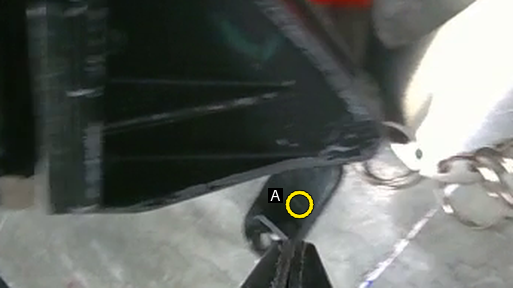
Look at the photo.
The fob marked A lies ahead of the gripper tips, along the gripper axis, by 4 cm.
